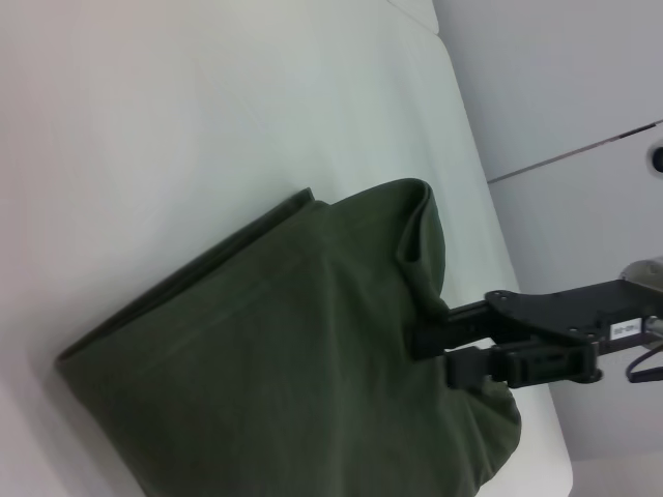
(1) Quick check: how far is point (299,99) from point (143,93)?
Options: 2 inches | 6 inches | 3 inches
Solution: 6 inches
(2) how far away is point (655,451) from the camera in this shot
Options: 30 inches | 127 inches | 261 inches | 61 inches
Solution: 30 inches
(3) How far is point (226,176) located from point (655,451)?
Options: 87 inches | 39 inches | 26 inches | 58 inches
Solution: 26 inches
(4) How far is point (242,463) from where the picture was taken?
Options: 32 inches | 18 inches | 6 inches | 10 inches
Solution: 10 inches
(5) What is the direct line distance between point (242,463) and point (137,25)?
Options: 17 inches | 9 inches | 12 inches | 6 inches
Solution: 9 inches
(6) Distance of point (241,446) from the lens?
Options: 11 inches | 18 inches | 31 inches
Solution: 11 inches
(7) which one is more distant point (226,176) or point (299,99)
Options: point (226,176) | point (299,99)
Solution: point (299,99)
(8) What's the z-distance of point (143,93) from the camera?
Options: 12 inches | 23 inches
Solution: 12 inches
